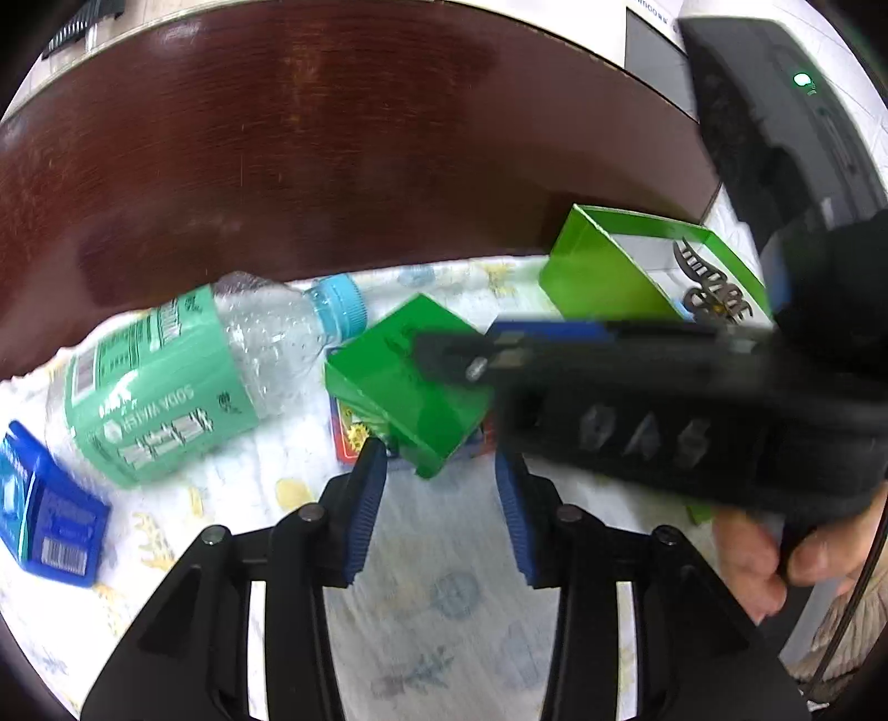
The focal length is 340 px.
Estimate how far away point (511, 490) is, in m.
0.089
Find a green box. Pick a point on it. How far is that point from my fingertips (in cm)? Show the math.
Where the fingertips would meet: at (445, 451), depth ~ 13.1 cm
Green box: at (423, 419), depth ~ 11.8 cm
Forward = object depth - fingertip depth = 11.8 - 13.1 = -1.3 cm
Right of the fingertips ~ -0.7 cm
Down from the fingertips ~ -1.5 cm
Straight-line distance = sqrt(forward**2 + right**2 + down**2) = sqrt((-1.3)**2 + (-0.7)**2 + (-1.5)**2) = 2.1 cm
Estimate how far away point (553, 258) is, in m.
0.219
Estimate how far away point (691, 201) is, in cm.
23.2
